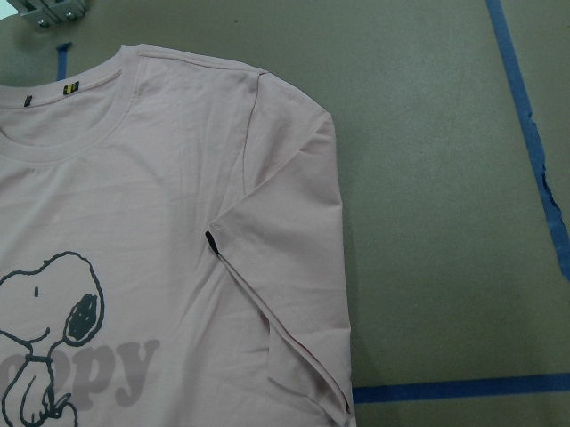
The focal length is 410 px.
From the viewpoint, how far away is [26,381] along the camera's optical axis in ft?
1.060

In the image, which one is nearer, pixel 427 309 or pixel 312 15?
pixel 427 309

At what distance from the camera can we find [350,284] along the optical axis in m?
0.292

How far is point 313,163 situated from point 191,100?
0.132 m

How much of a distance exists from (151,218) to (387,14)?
262 mm

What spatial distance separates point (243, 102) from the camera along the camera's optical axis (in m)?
0.354

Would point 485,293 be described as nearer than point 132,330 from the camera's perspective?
Yes

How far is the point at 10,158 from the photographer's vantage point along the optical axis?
15.54 inches

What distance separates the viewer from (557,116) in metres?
0.292

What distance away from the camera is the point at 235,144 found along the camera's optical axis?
34.4 cm

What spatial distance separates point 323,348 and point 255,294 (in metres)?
0.061

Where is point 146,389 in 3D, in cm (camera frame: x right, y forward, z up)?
(-10.2, 30.0, -12.9)

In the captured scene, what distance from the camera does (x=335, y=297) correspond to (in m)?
0.286

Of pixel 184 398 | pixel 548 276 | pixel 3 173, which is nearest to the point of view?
pixel 548 276

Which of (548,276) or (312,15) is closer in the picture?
(548,276)

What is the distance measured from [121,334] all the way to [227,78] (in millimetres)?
231

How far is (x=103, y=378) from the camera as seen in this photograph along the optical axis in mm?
309

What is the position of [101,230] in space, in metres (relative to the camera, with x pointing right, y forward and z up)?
(-0.156, 0.348, -0.016)

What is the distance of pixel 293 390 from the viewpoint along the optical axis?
0.906ft

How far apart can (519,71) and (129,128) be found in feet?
1.065

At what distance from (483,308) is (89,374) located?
0.288 metres

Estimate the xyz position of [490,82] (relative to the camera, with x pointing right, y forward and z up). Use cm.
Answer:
(15.4, 31.1, 9.8)

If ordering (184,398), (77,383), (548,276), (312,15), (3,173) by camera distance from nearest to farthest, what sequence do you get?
(548,276)
(184,398)
(77,383)
(312,15)
(3,173)
